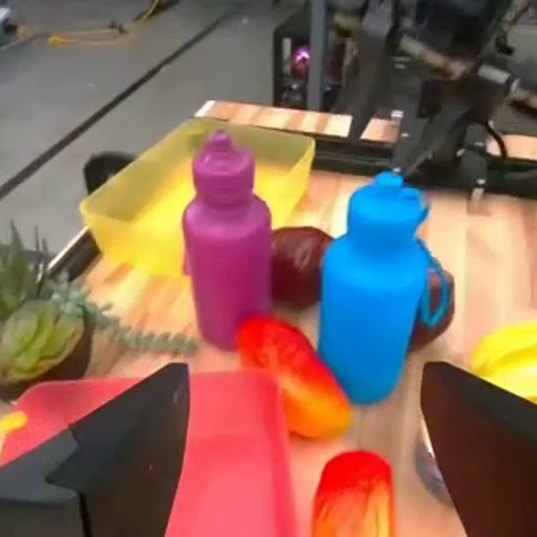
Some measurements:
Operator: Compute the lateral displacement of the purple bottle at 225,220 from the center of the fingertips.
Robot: 44 mm to the left
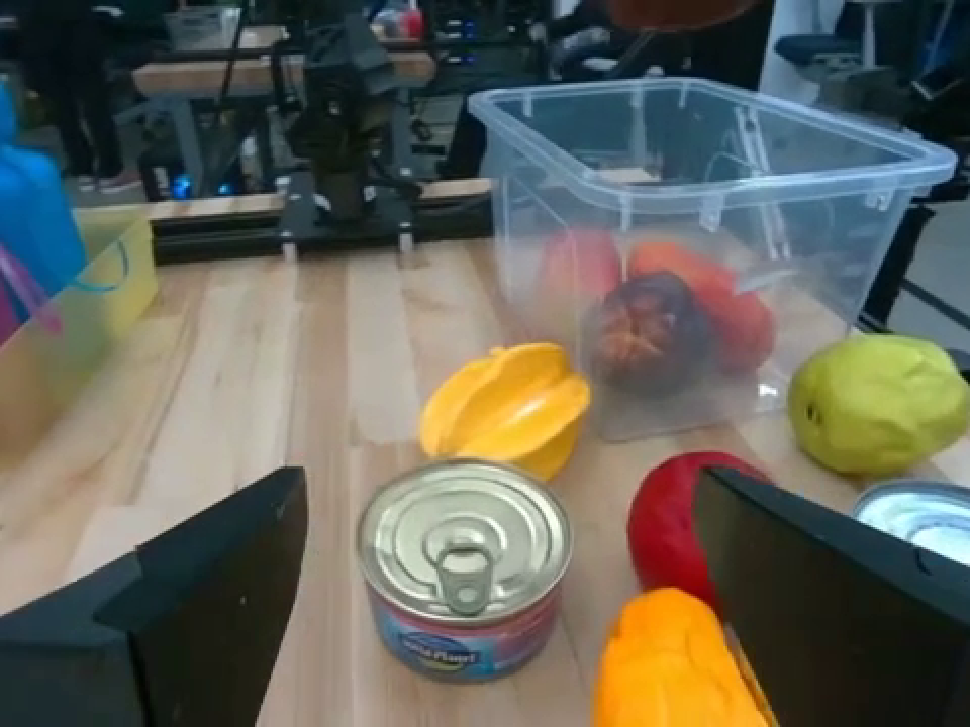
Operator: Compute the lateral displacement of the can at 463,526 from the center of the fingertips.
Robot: 6 mm to the left
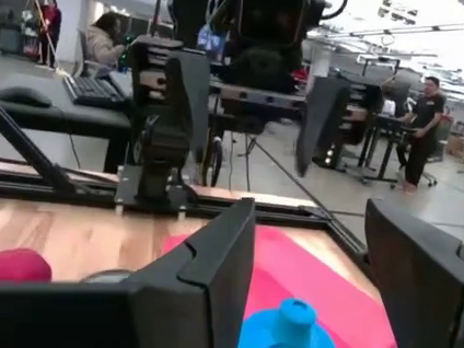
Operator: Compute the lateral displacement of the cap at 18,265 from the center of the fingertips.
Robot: 263 mm to the left
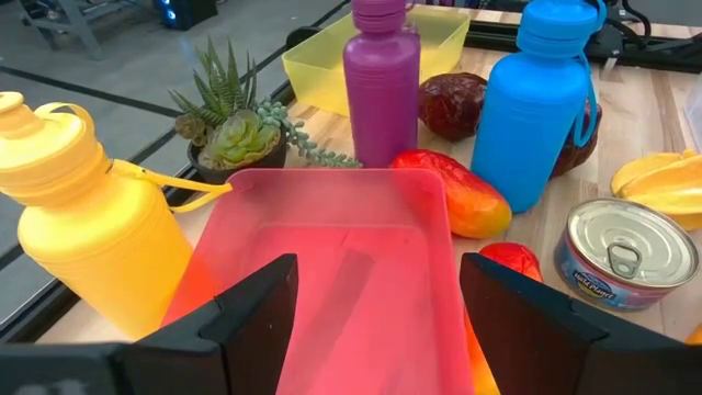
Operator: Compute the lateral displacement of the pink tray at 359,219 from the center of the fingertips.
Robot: 5 mm to the left
